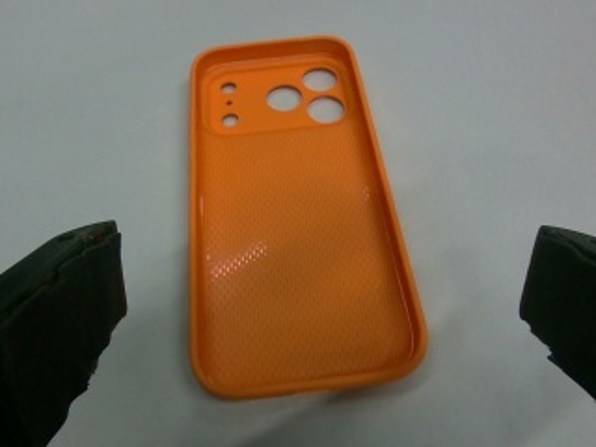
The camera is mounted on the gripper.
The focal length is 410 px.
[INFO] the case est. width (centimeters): 7.6
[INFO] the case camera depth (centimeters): 15.0
